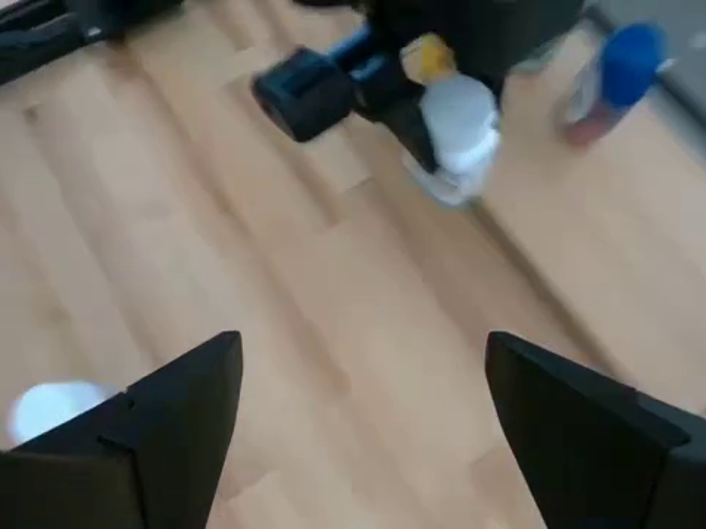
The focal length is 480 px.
Tell me the sideways offset of the white bottle at [456, 103] relative to the end effector. Answer in centimetres. right by 6.0 cm
Report the distance the white bottle at [456, 103] lies ahead of the fingertips along the gripper's heading. Answer in centimetres. 17.7 cm
